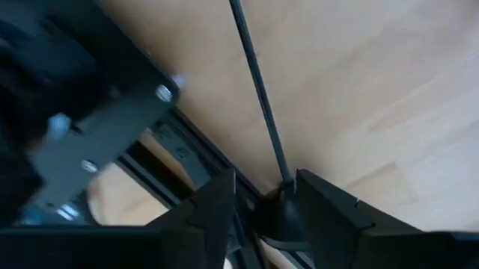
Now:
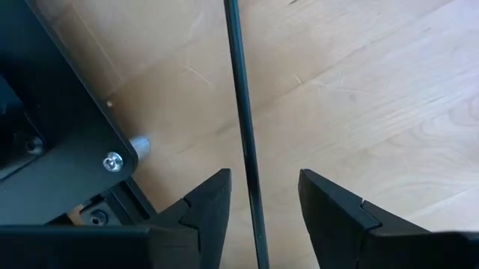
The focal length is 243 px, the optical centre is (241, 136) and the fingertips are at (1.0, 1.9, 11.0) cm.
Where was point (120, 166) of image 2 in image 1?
[170, 97]
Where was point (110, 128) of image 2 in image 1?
[157, 70]
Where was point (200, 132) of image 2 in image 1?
[219, 63]
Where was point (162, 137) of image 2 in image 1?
[193, 71]
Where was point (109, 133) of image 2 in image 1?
[158, 75]
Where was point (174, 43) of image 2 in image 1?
out of view
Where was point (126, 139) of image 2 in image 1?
[169, 77]
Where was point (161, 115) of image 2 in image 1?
[189, 55]
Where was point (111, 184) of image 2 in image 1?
[165, 110]
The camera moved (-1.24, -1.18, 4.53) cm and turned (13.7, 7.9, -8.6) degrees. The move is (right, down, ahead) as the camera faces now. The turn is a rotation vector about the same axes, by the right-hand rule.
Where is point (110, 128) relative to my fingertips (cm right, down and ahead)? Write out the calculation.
In image 1: (157, 70)
Lens distortion: small
With the camera's turn undone = (157, 70) rotated by (-13.7, -7.9, 8.6) degrees = (129, 113)
Parallax in x = 129 - 110 = 19 px
Pixels from centre = 129 - 241 = -112 px
Depth = (focal length * move right - pixels from centre * move ahead) / parallax = (243 * (-1.24) - (-112) * 4.53) / 19 = (-301.32 - (-507.36)) / 19 = 206.04 / 19 = 10.8 cm
Right of the camera = (x - centre x) * depth / focal length = (110 - 241) * 10.8 / 243 = -5.8 cm
Down from the camera = (y - centre y) * depth / focal length = (128 - 136) * 10.8 / 243 = -0.4 cm
From the fingertips = (right, down, depth) - fingertips = (-5.8, -0.4, 10.8) - (1.0, 1.9, 11.0) = (-6.8, -2.3, -0.2) cm
Is that point where the fingertips would close? no
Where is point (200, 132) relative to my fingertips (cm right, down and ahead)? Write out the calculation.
In image 1: (219, 63)
Lens distortion: small
With the camera's turn undone = (219, 63) rotated by (-13.7, -7.9, 8.6) degrees = (193, 117)
Parallax in y = 117 - 132 = -15 px
Pixels from centre = 117 - 136 = -19 px
Depth = (focal length * move down - pixels from centre * move ahead) / parallax = (243 * (-1.18) - (-19) * 4.53) / (-15) = (-286.74 - (-86.07)) / (-15) = -200.67 / (-15) = 13.4 cm
Right of the camera = (x - centre x) * depth / focal length = (200 - 241) * 13.4 / 243 = -2.3 cm
Down from the camera = (y - centre y) * depth / focal length = (132 - 136) * 13.4 / 243 = -0.2 cm
From the fingertips = (right, down, depth) - fingertips = (-2.3, -0.2, 13.4) - (1.0, 1.9, 11.0) = (-3.3, -2.1, 2.4) cm
Is that point where the fingertips would close? no
